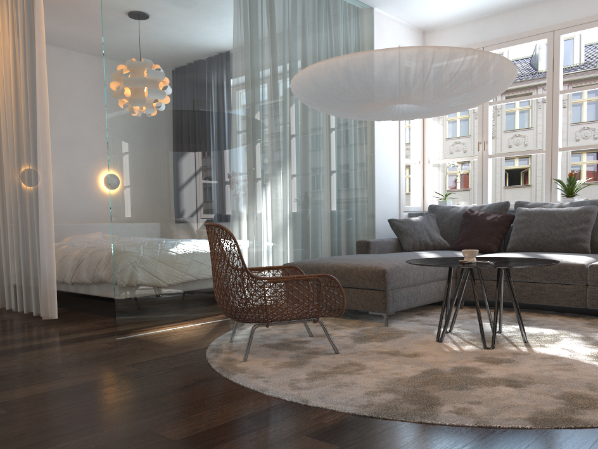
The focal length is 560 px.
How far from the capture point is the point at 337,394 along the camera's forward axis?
2231mm

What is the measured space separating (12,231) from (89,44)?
2.98 meters

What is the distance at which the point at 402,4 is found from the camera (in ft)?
18.2

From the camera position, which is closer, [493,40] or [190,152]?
[190,152]

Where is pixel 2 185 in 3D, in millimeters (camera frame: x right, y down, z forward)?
(-2379, -309, 4573)

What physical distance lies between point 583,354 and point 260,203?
255 centimetres

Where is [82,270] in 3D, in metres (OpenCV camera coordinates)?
(-1.76, 0.37, 4.55)

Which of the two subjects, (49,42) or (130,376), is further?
(49,42)

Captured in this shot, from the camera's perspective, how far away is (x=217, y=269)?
2905 millimetres

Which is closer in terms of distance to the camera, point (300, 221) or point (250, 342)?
point (250, 342)

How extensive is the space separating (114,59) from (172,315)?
1670mm

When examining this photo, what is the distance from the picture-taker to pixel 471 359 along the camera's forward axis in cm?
276

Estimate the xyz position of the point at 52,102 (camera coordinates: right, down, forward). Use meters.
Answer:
(-2.82, -1.39, 6.60)

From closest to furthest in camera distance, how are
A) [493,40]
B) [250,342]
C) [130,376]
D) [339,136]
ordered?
[130,376], [250,342], [339,136], [493,40]

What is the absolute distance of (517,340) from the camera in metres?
3.18

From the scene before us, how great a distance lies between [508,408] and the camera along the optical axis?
200 cm

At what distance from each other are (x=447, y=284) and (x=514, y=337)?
52 cm

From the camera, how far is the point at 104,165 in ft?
23.1

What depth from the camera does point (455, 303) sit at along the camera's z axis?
15.7 feet

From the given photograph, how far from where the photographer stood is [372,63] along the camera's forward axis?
10.4 ft

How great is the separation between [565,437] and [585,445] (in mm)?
71

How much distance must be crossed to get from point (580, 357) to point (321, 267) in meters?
1.86

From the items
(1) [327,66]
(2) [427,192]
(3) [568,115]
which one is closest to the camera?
(1) [327,66]
